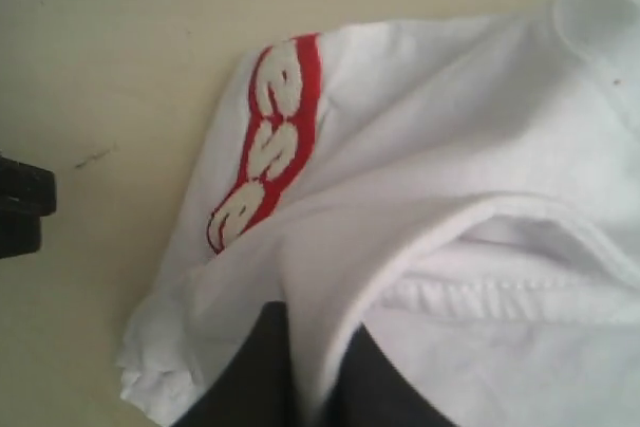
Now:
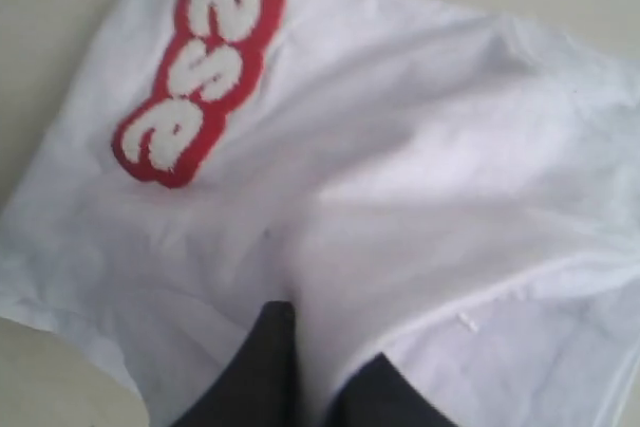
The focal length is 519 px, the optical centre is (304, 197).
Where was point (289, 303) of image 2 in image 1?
on the gripper
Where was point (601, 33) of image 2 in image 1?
out of view
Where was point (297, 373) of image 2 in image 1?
on the gripper
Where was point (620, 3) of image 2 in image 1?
out of view
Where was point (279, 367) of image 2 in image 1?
on the gripper
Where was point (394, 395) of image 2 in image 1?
on the gripper
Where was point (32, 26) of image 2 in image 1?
[183, 124]
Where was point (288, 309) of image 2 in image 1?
on the gripper
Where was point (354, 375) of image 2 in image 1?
on the gripper
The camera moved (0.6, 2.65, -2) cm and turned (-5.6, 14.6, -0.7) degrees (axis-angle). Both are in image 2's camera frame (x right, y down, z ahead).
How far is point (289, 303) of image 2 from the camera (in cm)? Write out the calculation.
Same point in image 1: it moves with the camera, so can't triangulate
Depth by eye ≈ 11.6 cm
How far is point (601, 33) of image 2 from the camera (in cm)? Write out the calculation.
Same point in image 1: out of view, so can't triangulate
Depth by eye ≈ 23.6 cm
